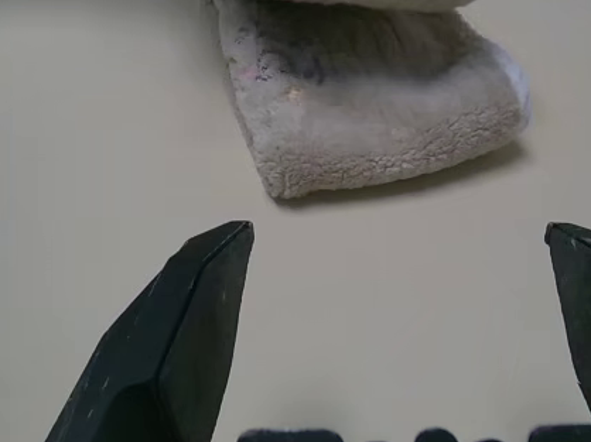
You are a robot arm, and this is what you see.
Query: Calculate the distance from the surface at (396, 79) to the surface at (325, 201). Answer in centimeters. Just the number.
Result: 8.1
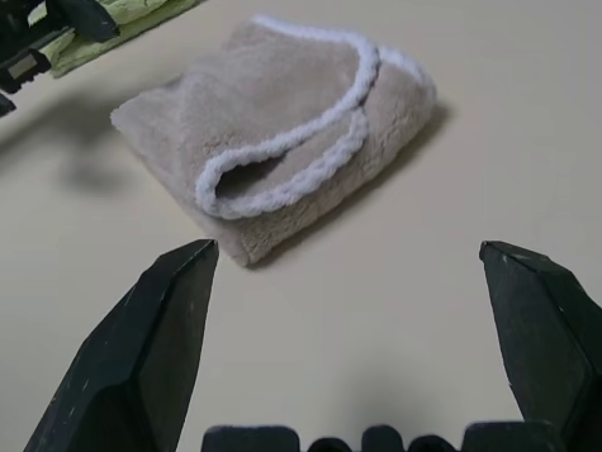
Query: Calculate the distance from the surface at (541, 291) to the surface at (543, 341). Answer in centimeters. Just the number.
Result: 0.9
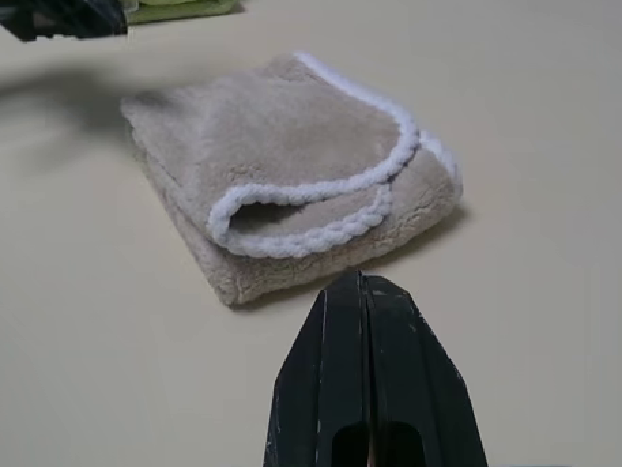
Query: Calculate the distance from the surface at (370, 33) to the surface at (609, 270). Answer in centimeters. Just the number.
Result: 32.6
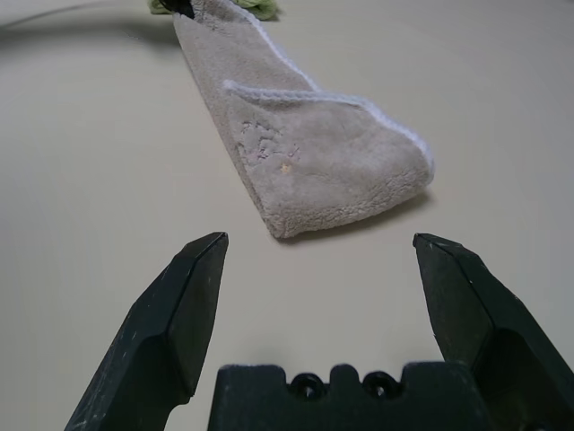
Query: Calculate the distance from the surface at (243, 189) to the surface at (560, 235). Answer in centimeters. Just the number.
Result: 25.9
